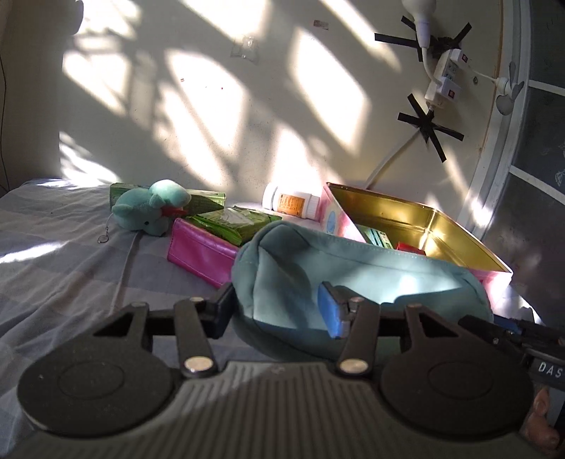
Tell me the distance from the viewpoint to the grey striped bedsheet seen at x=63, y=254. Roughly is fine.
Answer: Roughly 25 centimeters.
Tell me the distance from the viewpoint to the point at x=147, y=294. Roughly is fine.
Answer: Roughly 24 centimeters.
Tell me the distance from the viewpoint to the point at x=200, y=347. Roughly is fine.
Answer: Roughly 7 centimeters.
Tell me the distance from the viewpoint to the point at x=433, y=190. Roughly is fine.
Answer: Roughly 61 centimeters.
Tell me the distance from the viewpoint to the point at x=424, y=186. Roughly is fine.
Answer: Roughly 60 centimeters.
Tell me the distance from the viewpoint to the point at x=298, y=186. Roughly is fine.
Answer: Roughly 55 centimeters.
